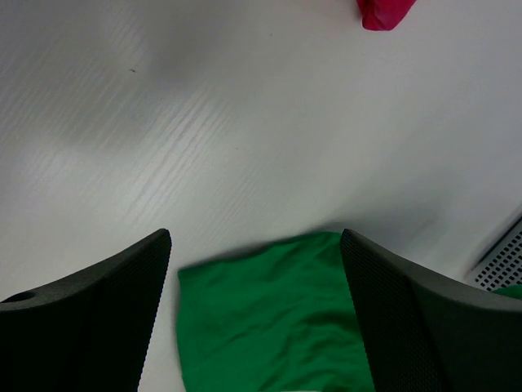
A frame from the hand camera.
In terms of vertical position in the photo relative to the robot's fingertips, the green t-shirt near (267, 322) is further down.
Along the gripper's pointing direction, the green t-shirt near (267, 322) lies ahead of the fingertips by 4 cm.
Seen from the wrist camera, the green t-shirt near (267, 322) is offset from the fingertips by 1 cm right.
